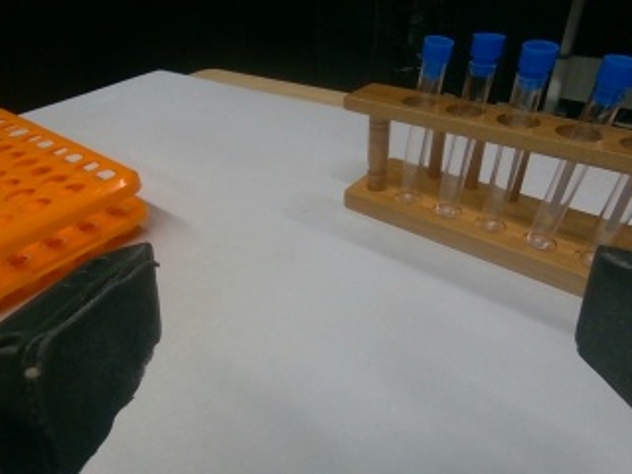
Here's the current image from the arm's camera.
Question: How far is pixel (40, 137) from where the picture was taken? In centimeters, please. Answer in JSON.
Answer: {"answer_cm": 34.7}

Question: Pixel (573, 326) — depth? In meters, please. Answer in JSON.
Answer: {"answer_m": 0.223}

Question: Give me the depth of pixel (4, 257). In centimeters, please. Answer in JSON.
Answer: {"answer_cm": 23.6}

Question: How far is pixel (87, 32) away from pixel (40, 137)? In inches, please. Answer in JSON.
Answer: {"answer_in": 37.4}

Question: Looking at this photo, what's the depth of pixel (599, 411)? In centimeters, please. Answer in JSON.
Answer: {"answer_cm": 18.5}

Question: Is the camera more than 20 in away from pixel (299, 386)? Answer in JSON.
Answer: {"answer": false}

